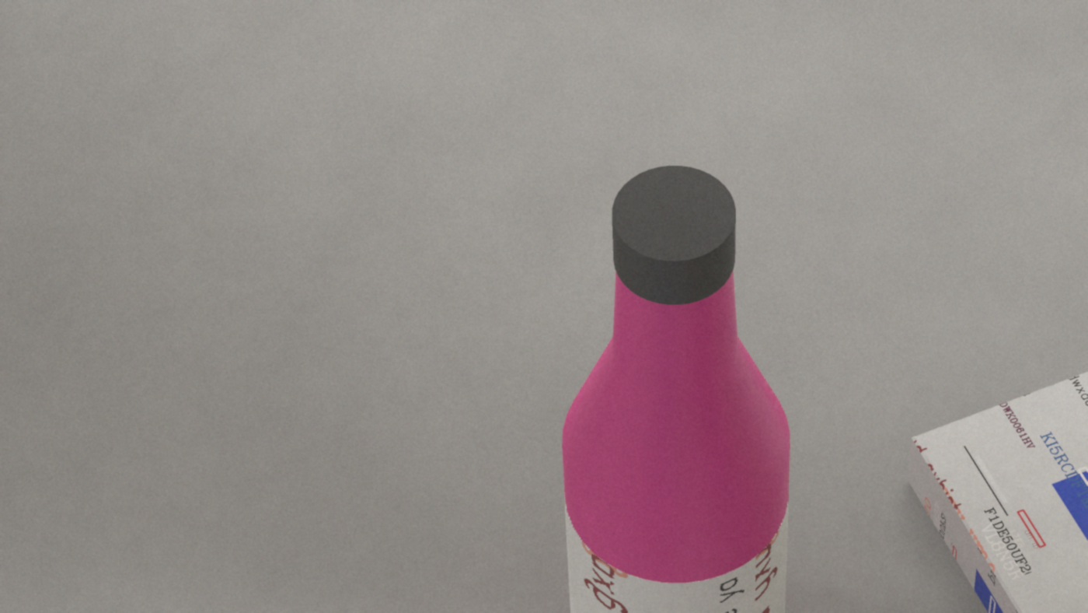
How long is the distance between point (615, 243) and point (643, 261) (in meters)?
0.012

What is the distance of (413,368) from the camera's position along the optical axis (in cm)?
110.4

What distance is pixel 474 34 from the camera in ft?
3.909

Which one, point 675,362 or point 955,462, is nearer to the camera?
point 675,362

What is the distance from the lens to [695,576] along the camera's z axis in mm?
911

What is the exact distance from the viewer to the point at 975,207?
1137mm

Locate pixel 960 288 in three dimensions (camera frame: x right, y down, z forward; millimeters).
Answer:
(134, -6, 1116)

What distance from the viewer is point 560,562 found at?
105.6cm

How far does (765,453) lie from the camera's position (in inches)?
35.28

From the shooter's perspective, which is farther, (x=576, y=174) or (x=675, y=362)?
(x=576, y=174)

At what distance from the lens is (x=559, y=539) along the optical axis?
1.062 m

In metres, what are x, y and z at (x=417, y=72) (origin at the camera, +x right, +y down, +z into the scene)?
(-0.043, -0.079, 1.182)

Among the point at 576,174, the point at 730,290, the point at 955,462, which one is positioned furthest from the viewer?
the point at 576,174

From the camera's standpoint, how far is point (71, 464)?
1.086 metres

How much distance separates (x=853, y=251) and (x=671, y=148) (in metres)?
0.074

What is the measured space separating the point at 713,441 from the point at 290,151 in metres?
0.320

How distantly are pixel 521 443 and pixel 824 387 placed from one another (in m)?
0.097

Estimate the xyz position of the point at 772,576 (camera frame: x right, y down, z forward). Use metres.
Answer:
(0.061, 0.073, 0.935)

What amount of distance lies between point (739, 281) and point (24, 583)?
0.248 m

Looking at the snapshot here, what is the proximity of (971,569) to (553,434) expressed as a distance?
0.138 metres

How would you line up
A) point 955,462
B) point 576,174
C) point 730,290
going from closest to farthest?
point 730,290 → point 955,462 → point 576,174

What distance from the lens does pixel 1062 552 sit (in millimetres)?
1024

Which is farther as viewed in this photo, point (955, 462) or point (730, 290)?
point (955, 462)
